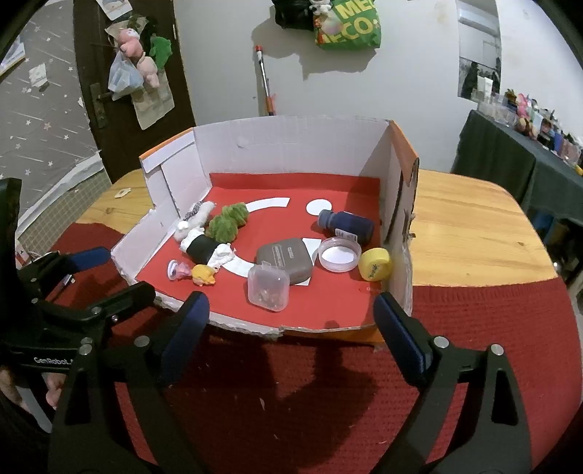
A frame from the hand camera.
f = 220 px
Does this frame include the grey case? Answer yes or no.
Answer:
Yes
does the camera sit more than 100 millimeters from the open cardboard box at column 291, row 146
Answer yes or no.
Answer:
Yes
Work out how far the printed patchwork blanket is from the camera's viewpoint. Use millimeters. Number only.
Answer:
No printed patchwork blanket in view
